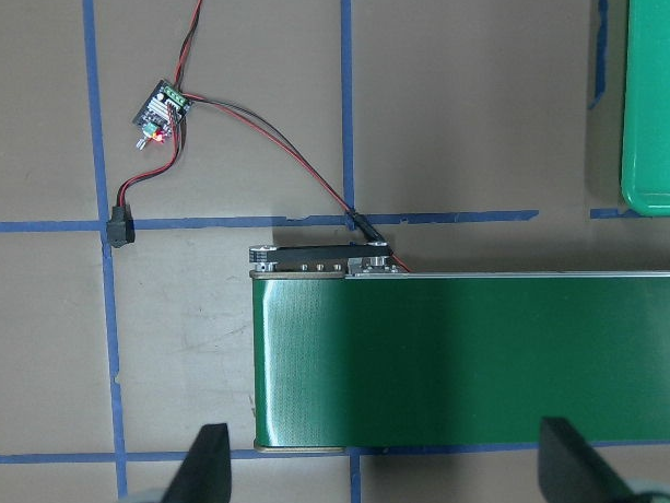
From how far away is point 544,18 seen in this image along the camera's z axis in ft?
1.57

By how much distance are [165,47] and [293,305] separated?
273mm

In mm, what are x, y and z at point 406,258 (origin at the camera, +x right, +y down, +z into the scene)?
(71, 7, 504)

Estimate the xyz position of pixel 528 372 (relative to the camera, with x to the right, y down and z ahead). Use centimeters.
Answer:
(16.8, 10.5, 44.0)

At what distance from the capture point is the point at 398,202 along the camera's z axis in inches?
19.58

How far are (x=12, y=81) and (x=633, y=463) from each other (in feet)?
2.40

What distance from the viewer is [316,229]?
19.67 inches

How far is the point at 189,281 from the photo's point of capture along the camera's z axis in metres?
0.51

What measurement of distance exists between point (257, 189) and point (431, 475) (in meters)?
0.34

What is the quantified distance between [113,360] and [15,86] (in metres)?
0.28

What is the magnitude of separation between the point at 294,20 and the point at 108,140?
0.21 m

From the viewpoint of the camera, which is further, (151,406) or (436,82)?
(151,406)

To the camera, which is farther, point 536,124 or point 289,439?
point 536,124

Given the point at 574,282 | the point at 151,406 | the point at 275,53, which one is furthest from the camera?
the point at 151,406

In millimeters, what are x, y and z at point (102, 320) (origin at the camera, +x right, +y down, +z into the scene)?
(-233, 69, 509)

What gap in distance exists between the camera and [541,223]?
19.69 inches

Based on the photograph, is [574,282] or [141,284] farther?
[141,284]

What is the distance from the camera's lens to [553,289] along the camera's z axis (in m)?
0.43

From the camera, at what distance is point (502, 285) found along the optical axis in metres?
0.43

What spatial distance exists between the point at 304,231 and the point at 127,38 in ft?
0.81

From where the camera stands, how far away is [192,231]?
0.50 metres

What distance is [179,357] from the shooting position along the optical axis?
0.51m

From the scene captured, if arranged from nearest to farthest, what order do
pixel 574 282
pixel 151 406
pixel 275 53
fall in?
pixel 574 282, pixel 275 53, pixel 151 406
